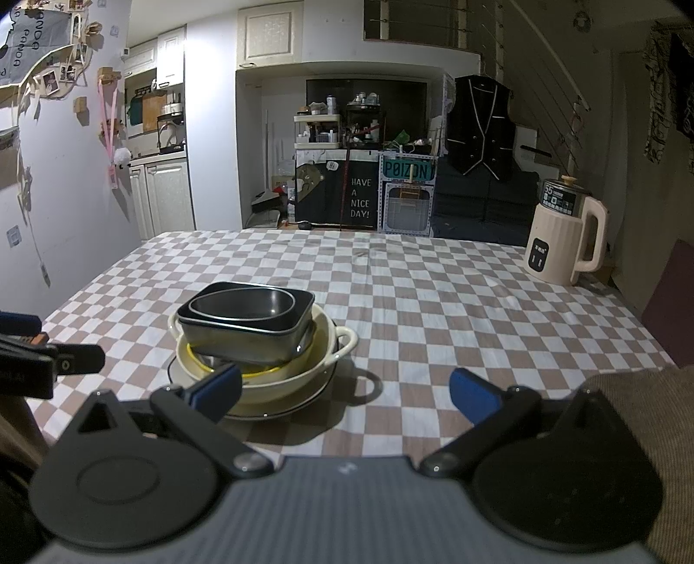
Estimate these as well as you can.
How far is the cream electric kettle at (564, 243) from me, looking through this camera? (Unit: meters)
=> 0.59 meters
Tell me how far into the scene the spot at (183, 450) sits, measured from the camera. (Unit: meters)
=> 0.06 meters
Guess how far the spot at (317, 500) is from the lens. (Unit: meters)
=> 0.05 meters
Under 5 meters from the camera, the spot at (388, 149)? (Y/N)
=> Y
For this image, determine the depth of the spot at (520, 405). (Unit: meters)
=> 0.07 meters
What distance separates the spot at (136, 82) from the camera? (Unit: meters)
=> 2.14 meters
